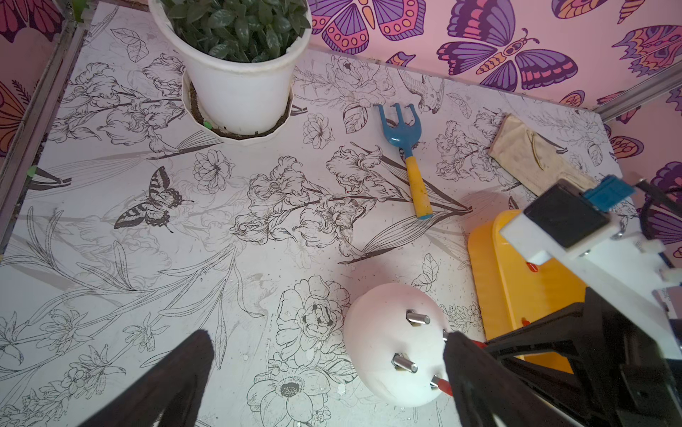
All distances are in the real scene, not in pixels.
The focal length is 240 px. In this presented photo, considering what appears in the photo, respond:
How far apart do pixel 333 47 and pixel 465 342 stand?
0.537 m

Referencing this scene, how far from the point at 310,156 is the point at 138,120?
25.0 centimetres

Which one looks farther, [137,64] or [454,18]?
[454,18]

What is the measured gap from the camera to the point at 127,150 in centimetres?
32.7

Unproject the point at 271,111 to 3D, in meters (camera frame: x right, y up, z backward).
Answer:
(-0.082, 0.131, -0.342)

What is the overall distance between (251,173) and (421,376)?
313 mm

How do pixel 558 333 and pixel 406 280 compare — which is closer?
pixel 558 333

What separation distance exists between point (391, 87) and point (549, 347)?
1.468 ft

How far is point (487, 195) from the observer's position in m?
0.457

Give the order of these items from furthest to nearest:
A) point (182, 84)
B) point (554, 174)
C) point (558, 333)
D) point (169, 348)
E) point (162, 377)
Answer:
point (554, 174) → point (182, 84) → point (169, 348) → point (558, 333) → point (162, 377)

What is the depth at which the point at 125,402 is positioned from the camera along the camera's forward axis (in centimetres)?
6.0

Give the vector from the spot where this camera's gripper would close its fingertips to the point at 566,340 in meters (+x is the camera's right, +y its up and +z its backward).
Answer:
(0.148, -0.026, -0.054)

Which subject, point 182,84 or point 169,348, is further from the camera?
point 182,84

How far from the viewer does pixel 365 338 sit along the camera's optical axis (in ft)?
0.812

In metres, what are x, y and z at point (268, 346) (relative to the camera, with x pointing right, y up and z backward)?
(-0.077, -0.161, -0.300)

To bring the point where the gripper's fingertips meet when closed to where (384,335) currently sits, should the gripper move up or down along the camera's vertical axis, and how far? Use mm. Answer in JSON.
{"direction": "down", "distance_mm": 66}

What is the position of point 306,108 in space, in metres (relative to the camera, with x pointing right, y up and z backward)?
(-0.040, 0.164, -0.415)

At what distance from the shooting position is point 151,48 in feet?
1.244

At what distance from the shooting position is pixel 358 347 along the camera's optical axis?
253 mm

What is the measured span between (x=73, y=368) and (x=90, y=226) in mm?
146

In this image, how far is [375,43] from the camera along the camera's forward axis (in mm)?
481

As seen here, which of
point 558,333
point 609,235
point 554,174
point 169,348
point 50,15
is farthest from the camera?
point 554,174

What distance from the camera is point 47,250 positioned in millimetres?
275

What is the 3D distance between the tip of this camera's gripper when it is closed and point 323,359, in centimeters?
25.3

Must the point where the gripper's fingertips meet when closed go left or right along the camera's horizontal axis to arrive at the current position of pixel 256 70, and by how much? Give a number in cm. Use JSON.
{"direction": "left", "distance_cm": 7.5}

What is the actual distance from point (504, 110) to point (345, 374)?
0.602 metres

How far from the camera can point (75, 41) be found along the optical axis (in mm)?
366
